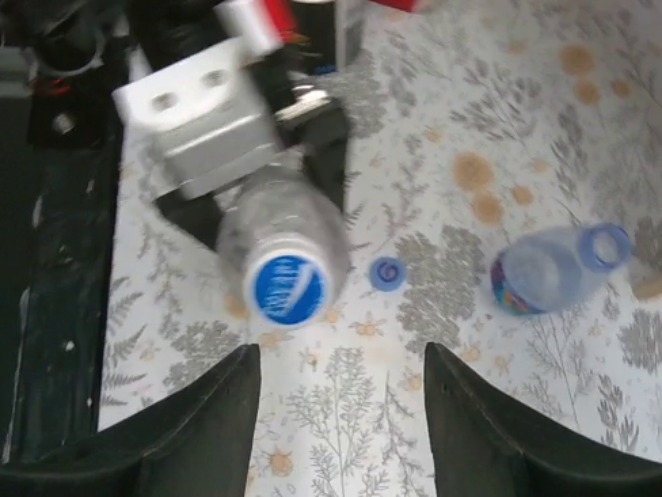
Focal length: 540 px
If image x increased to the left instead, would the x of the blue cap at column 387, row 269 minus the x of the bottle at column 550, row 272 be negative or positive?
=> positive
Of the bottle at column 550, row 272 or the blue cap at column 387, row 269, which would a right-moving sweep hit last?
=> the bottle
